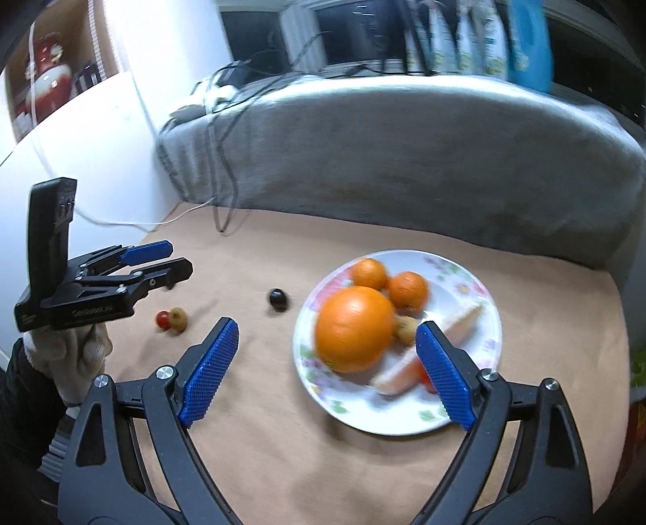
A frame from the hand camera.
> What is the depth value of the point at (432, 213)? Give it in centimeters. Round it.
28 centimeters
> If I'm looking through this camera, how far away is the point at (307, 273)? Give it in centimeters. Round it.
30 centimeters
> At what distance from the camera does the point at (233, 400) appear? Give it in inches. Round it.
8 inches
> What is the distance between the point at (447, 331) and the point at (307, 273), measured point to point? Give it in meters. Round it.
0.18 meters
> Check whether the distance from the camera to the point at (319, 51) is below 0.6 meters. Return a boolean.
false
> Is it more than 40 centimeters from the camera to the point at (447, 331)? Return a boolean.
false
